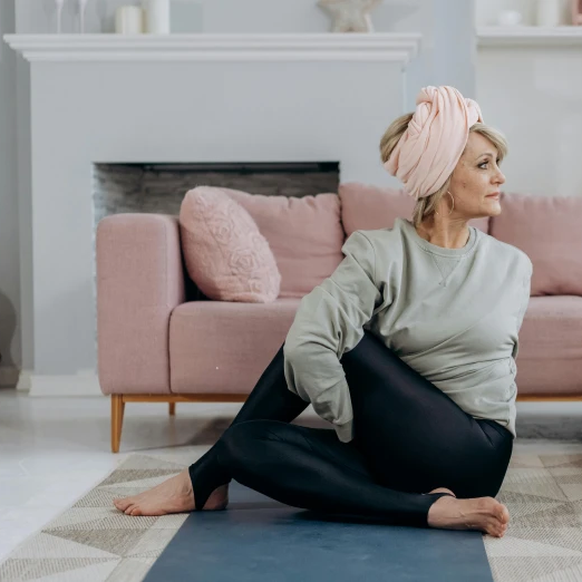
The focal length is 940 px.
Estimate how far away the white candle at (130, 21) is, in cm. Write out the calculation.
Endpoints: (128, 5), (128, 34)
Actual size ~ 13.7 cm
Size in the image = 34 - 5 = 29 px
Depth = focal length * actual size / size in the image = 940 * 13.7 / 29 = 444.1 cm
